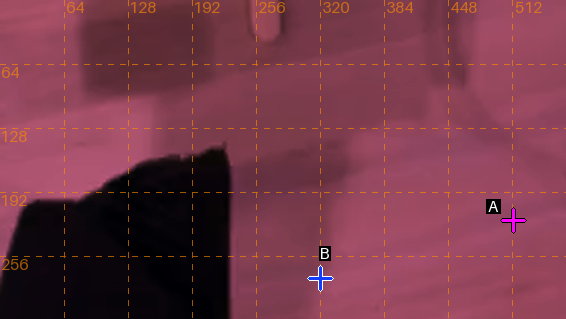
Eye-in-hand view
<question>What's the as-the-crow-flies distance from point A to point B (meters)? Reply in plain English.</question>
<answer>I get 0.11 m.</answer>
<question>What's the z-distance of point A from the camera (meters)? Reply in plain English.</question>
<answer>I'd estimate 0.42 m.</answer>
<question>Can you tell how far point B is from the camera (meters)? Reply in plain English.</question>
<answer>It's about 0.41 m away.</answer>
